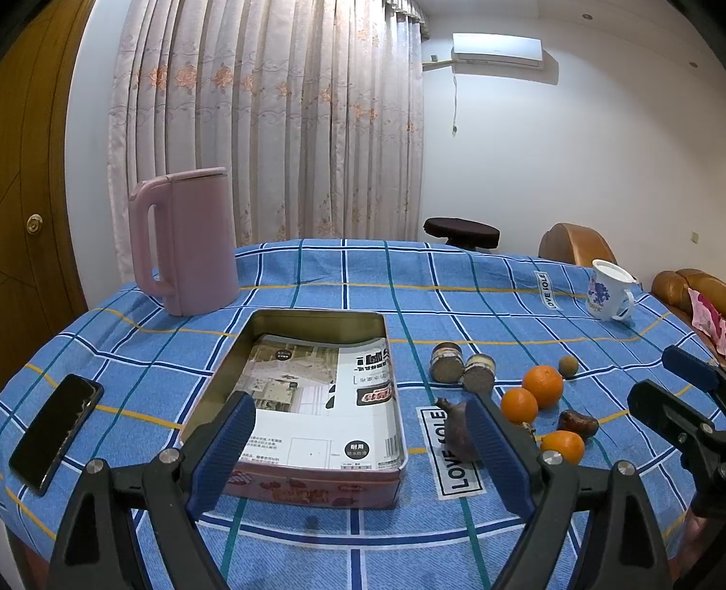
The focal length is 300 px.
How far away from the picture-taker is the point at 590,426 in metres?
0.187

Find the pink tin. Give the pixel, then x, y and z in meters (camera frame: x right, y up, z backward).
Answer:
[308,490], at (-0.033, -0.119, -0.150)

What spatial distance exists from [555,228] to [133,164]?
2185mm

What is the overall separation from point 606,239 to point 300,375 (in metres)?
2.820

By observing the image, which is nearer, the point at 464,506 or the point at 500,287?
the point at 464,506

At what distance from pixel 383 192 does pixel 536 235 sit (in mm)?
1424

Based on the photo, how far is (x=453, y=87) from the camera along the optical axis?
7.051 ft

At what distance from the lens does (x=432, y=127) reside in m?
2.396

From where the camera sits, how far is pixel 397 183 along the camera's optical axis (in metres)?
2.233

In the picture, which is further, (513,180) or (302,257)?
(513,180)

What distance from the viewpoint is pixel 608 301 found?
418mm

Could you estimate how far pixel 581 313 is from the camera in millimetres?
456

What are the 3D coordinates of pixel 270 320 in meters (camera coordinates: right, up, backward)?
(-0.107, -0.029, -0.331)

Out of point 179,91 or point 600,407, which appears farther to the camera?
point 179,91

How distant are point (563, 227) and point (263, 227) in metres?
1.651

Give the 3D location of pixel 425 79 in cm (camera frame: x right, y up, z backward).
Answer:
(60.1, 207.5, -222.2)

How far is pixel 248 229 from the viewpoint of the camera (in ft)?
3.964

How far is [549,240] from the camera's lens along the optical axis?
174.7cm
